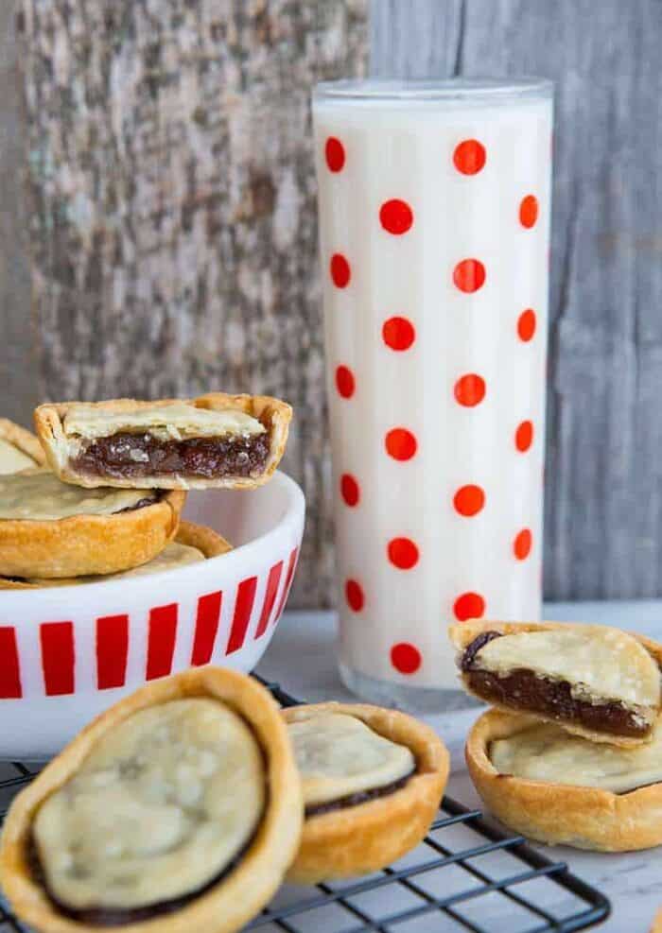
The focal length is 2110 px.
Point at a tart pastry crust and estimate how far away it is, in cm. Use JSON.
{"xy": [115, 407], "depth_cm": 57.3}
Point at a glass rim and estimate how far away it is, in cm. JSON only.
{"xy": [433, 90], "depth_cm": 59.8}
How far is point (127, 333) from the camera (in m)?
0.685
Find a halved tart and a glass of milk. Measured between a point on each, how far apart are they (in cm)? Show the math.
Halved tart: at (165, 441), depth ≈ 55.9 cm
Glass of milk: at (431, 367), depth ≈ 59.1 cm
Difference across the image ≈ 7.5 cm
Depth difference = 59.1 - 55.9 = 3.2 cm
Total distance = √(difference across the image² + depth difference²) = √(7.5² + 3.2²) = 8.2 cm
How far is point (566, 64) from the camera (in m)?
0.660
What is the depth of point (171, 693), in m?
0.500
